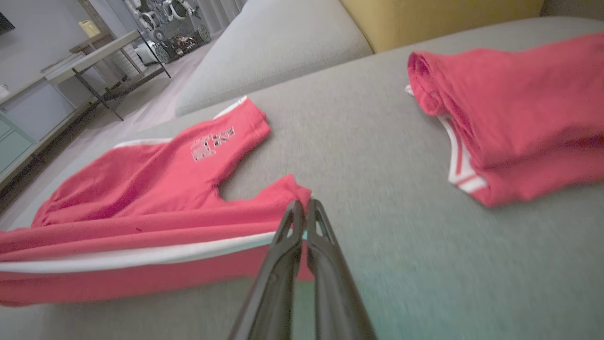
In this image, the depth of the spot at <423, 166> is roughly 8 inches.
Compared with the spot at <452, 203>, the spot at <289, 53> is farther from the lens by 16 inches.
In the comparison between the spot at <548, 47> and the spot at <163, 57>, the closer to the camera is the spot at <548, 47>.
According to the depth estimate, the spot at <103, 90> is 93 inches from the camera.
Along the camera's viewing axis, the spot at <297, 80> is 16 inches out.
